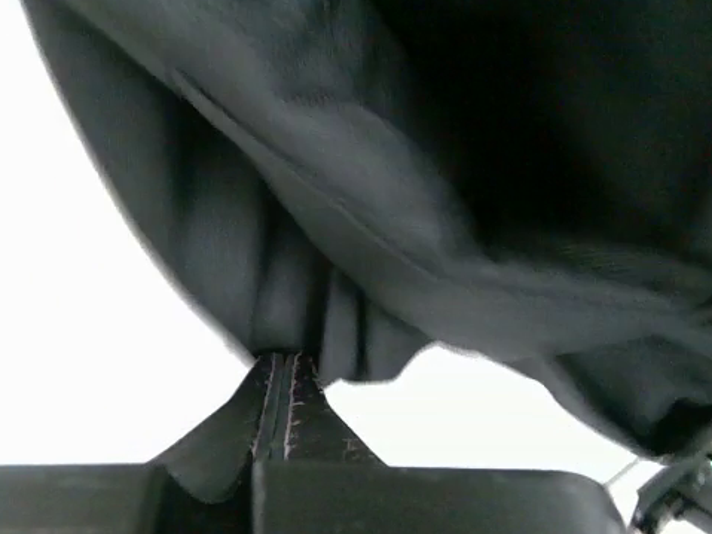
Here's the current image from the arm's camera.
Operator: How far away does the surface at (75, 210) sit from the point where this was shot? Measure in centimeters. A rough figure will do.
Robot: around 11 cm
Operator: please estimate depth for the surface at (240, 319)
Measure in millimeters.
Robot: around 135 mm
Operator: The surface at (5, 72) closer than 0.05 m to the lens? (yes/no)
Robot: no
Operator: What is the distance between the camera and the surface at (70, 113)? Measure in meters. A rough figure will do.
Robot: around 0.11 m
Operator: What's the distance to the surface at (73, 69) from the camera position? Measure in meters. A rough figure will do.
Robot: around 0.10 m
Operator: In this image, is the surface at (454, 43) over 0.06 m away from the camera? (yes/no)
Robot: yes
